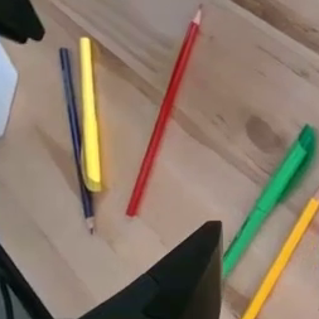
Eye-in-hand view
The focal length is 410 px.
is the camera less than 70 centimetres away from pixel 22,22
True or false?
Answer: True
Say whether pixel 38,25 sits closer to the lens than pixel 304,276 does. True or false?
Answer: False
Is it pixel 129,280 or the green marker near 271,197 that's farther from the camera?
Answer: Pixel 129,280
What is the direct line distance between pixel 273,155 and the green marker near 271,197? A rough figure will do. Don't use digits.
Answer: Three centimetres
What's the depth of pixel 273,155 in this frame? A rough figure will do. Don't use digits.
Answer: Twenty-seven centimetres
